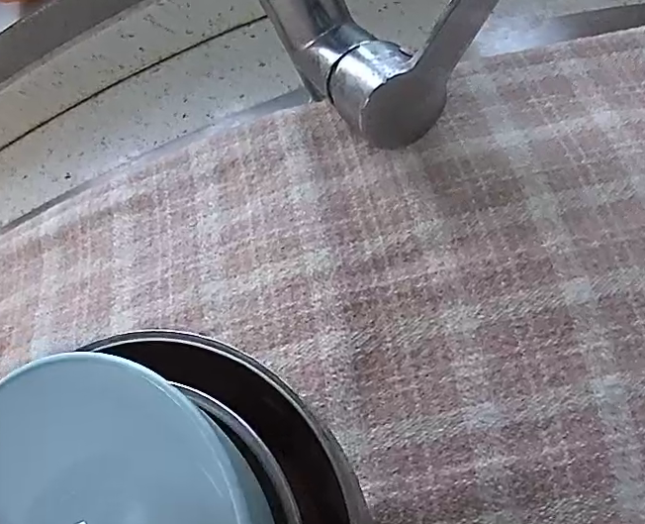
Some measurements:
> How far from the camera would you say the dark pan at (317, 478) is?
14.1 cm.
> Report the depth value at the faucet at (376, 82).
24.2 cm.
> What's the distance to the spot at (554, 332) from the camera position?
21.6 cm.
> How far from the camera would you say the spot at (560, 358) is?
21.0 cm.
> the spot at (93, 245) vs the spot at (311, 261), which is further away
The spot at (93, 245).
> What is the Euclidean distance between the spot at (311, 261) and the dark pan at (317, 478)?
12.9 cm.
> What depth does the camera see the spot at (624, 183) at?
23.7 cm.
> What's the distance to the spot at (633, 428) from the camera position?
19.0 cm.
